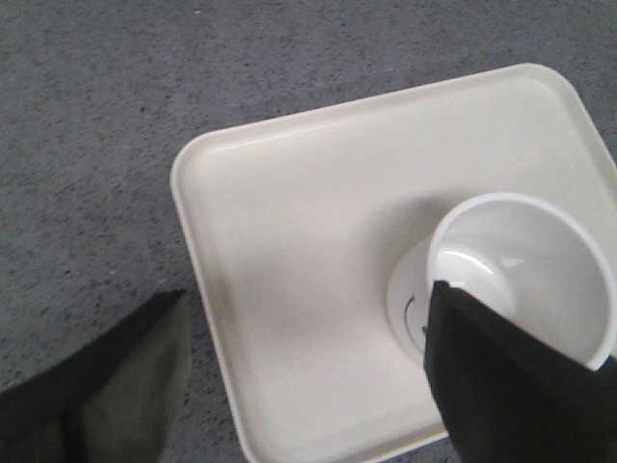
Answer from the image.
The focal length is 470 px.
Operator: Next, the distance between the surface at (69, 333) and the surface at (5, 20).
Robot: 0.224m.
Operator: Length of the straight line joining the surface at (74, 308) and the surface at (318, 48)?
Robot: 0.243m.
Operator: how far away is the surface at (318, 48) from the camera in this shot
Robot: 0.357m.
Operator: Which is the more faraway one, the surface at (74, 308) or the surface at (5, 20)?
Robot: The surface at (5, 20).
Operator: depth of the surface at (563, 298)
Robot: 0.263m.
